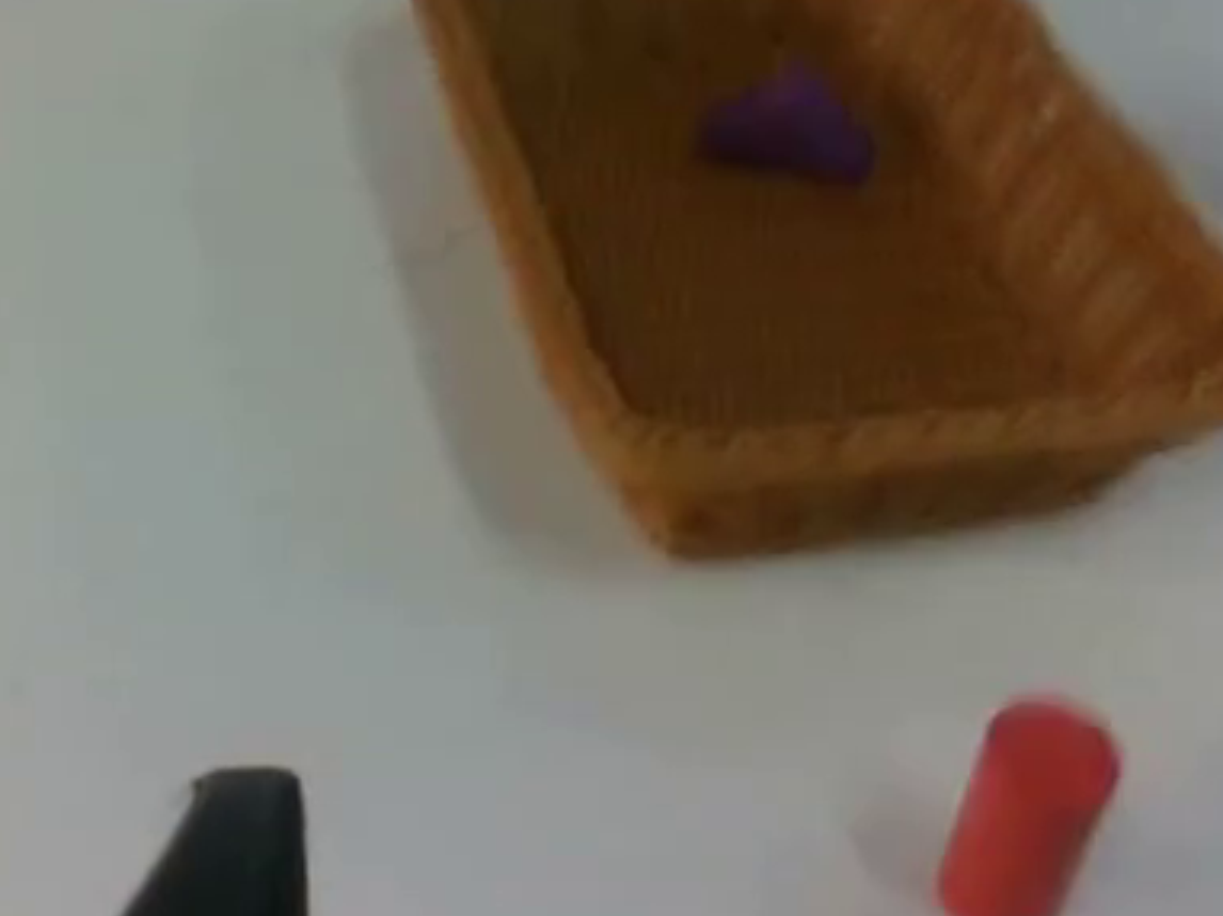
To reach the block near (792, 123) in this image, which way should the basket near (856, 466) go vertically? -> up
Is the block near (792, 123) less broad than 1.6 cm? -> no
